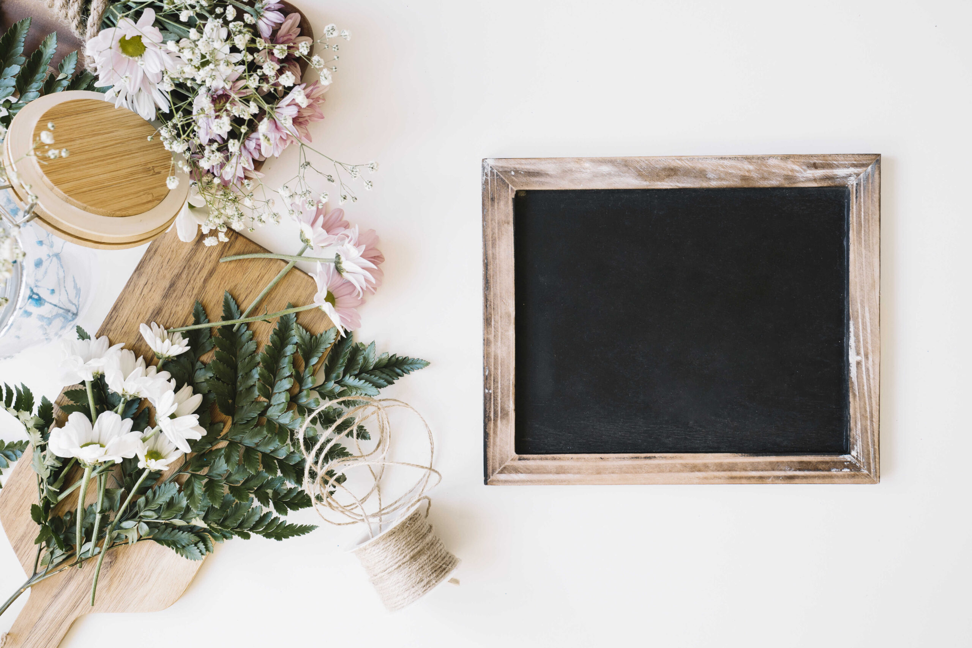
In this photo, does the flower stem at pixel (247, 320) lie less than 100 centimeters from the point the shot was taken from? yes
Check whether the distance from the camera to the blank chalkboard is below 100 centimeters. yes
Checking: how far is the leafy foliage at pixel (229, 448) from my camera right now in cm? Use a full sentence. From where the picture was taken, the leafy foliage at pixel (229, 448) is about 45.4 centimeters away.
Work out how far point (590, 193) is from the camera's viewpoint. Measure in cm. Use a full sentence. From where the picture was taken, point (590, 193) is about 47.8 centimeters away.
